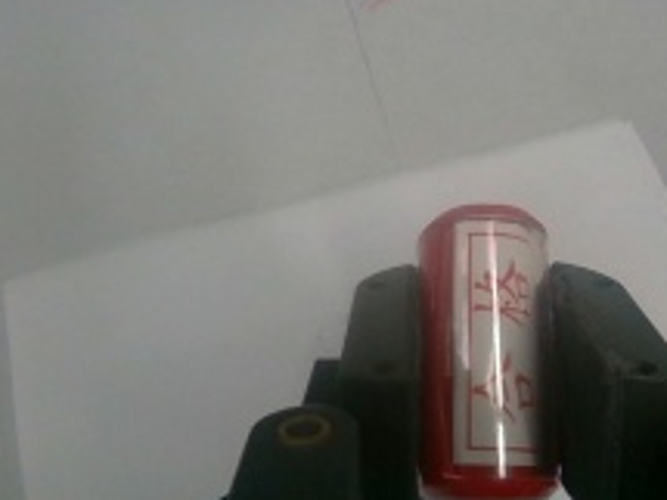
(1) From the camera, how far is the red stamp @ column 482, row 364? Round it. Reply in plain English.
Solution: Somewhere near 9cm.
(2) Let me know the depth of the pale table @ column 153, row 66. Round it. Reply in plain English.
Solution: 17cm or so.
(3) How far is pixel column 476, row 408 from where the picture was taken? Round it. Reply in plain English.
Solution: Roughly 8cm.
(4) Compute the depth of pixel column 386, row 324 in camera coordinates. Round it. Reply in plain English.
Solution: I'd say 9cm.
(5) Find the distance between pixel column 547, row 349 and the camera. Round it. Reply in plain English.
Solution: Pixel column 547, row 349 sits about 9cm away.
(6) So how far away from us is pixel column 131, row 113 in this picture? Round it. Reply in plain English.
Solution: Roughly 17cm.
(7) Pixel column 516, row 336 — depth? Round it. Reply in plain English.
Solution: Maybe 9cm.
